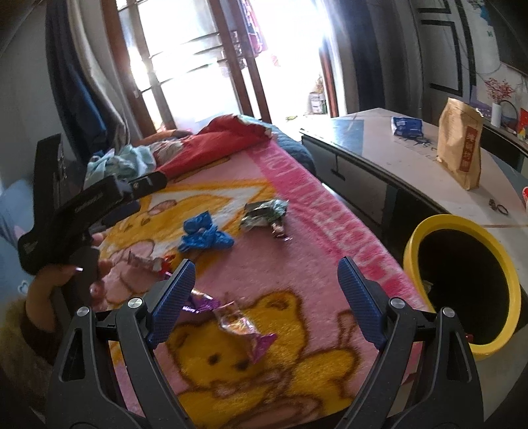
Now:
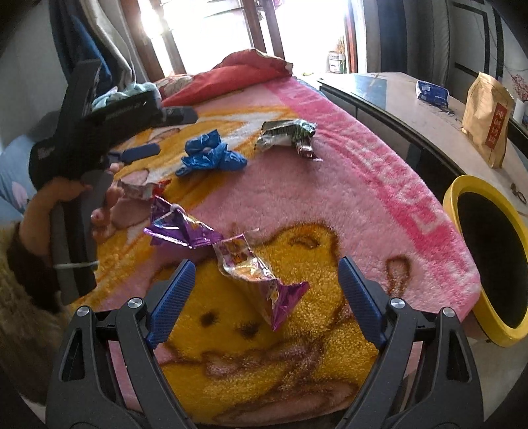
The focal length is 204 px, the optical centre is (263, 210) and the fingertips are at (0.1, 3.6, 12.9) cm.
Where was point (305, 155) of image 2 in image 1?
[277, 236]
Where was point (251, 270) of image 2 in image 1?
[240, 326]
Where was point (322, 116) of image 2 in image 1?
[295, 189]
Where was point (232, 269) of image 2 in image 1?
[227, 326]
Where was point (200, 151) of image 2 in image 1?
[196, 232]
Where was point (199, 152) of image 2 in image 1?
[196, 233]
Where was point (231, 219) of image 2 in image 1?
[225, 289]
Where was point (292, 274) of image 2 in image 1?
[269, 327]
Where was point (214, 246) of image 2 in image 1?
[214, 311]
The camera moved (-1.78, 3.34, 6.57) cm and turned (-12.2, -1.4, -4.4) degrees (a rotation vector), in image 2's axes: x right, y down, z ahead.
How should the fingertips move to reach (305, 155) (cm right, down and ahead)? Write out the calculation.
Match in image 1: (277, 236)
Lens distortion: small
With the camera's turn undone = (277, 236) rotated by (12.2, 1.4, 4.4) degrees = (282, 194)
Parallax in y = 194 - 155 = 39 px
Pixels from centre = 194 - 210 = -16 px
Depth = (focal length · move down - pixels from centre · move ahead) / parallax = (204 · 3.34 - (-16) · 6.57) / 39 = (681.36 - (-105.12)) / 39 = 786.48 / 39 = 20.2 cm
Right of the camera ≈ 4.3 cm
Down from the camera ≈ -5.6 cm
Offset = (right, down, depth) - fingertips = (4.3, -5.6, 20.2) - (0.1, 3.6, 12.9) = (4.2, -9.2, 7.3) cm
Between the fingers? no
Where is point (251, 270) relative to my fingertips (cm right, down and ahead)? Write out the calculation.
Match in image 1: (240, 326)
Lens distortion: too large to triangulate
Estimated depth ≈ 13.6 cm
Right of the camera = (x - centre x) · depth / focal length = (251 - 263) · 13.6 / 204 = -0.8 cm
Down from the camera = (y - centre y) · depth / focal length = (270 - 210) · 13.6 / 204 = 4.0 cm
Offset = (right, down, depth) - fingertips = (-0.8, 4.0, 13.6) - (0.1, 3.6, 12.9) = (-0.9, 0.4, 0.7) cm
Between the fingers? maybe
